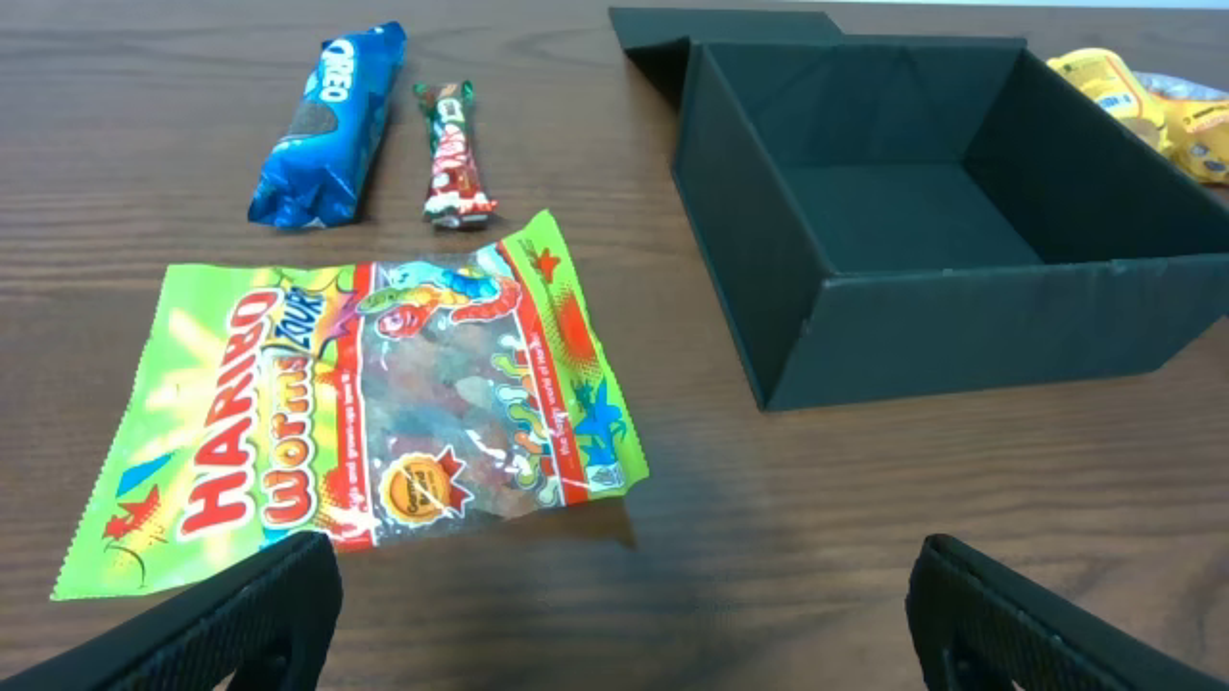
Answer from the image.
<question>I'm about to grab the candy bag located at (377, 405). How wide is it in mm?</question>
<answer>About 181 mm.</answer>
<question>how far away is the candy bag located at (377, 405) from the camera in this shot
[mm]</question>
<answer>About 230 mm.</answer>
